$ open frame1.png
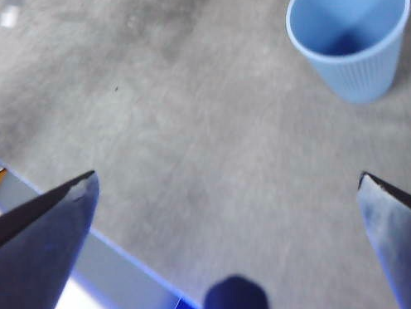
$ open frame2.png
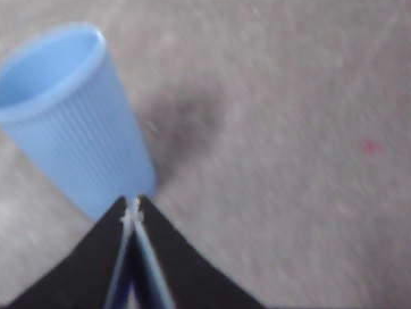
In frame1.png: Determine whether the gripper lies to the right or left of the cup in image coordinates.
left
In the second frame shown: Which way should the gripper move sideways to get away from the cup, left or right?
right
